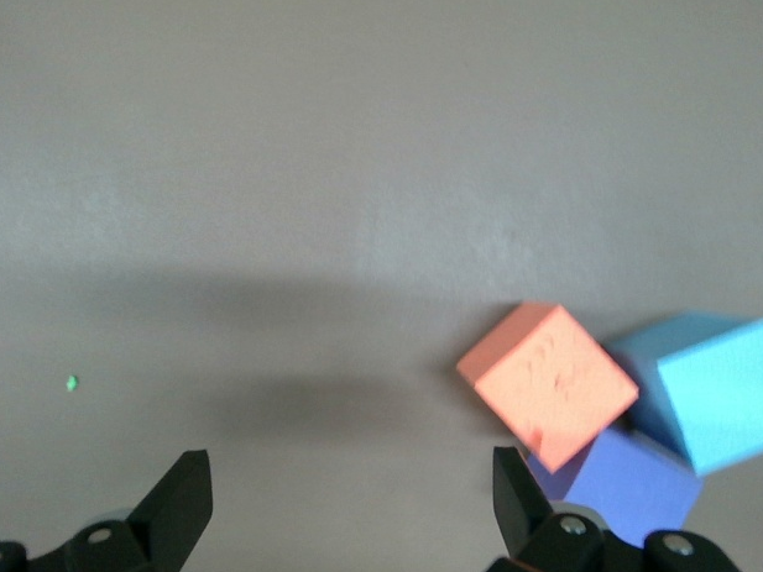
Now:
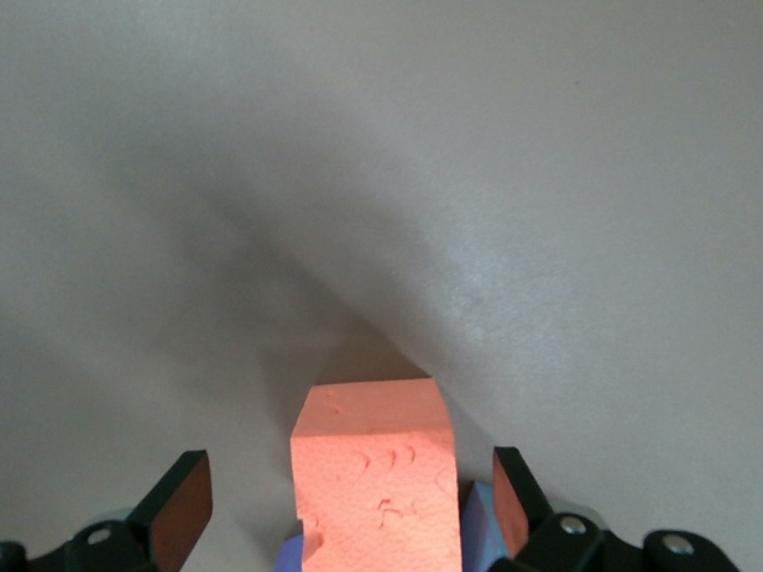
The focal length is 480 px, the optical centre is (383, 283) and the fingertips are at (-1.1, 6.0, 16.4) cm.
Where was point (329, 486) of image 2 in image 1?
[517, 398]
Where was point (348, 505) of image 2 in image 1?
[538, 402]
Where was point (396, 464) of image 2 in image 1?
[546, 354]
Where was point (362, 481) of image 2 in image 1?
[534, 380]
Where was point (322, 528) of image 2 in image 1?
[534, 427]
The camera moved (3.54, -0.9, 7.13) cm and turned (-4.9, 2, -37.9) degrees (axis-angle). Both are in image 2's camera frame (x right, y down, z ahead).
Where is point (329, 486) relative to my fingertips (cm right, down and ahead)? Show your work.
Same point in image 1: (517, 398)
Lens distortion: small
With the camera's turn undone = (517, 398) rotated by (4.9, -2, 37.9) degrees = (415, 408)
Parallax in x = 415 - 329 = 86 px
Pixels from centre = 415 - 383 = 32 px
Depth = (focal length * move right - pixels from centre * move ahead) / parallax = (480 * 3.54 - 32 * 7.13) / 86 = (1699.2 - 228.16) / 86 = 1471.04 / 86 = 17.1 cm
Right of the camera = (x - centre x) * depth / focal length = (329 - 383) * 17.1 / 480 = -1.9 cm
Down from the camera = (y - centre y) * depth / focal length = (486 - 283) * 17.1 / 480 = 7.2 cm
From the fingertips = (right, down, depth) - fingertips = (-1.9, 7.2, 17.1) - (-1.1, 6.0, 16.4) = (-0.8, 1.2, 0.7) cm
If I closed now, would that point be between the fingertips? maybe
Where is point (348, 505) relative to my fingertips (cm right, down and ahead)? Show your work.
Same point in image 1: (538, 402)
Lens distortion: small
With the camera's turn undone = (538, 402) rotated by (4.9, -2, 37.9) degrees = (428, 423)
Parallax in y = 423 - 505 = -82 px
Pixels from centre = 423 - 283 = 140 px
Depth = (focal length * move down - pixels from centre * move ahead) / parallax = (480 * (-0.9) - 140 * 7.13) / (-82) = (-432 - 998.2) / (-82) = -1430.2 / (-82) = 17.4 cm
Right of the camera = (x - centre x) * depth / focal length = (348 - 383) * 17.4 / 480 = -1.3 cm
Down from the camera = (y - centre y) * depth / focal length = (505 - 283) * 17.4 / 480 = 8.0 cm
From the fingertips = (right, down, depth) - fingertips = (-1.3, 8.0, 17.4) - (-1.1, 6.0, 16.4) = (-0.2, 2.0, 1.0) cm
If I closed now, would that point be between the fingertips? no
